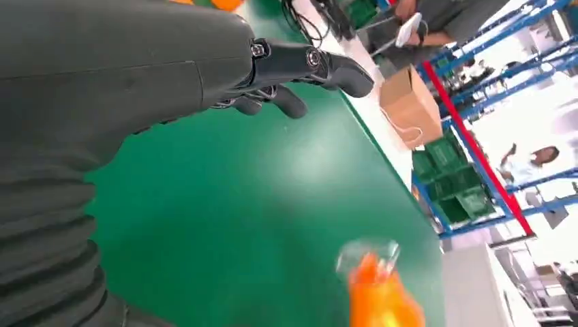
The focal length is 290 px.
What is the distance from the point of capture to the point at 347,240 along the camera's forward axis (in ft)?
1.629

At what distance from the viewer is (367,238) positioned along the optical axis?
0.547 m

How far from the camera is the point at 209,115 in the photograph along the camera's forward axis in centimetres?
38.3

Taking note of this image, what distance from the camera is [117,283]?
22.2cm

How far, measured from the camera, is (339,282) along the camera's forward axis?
42.5 centimetres
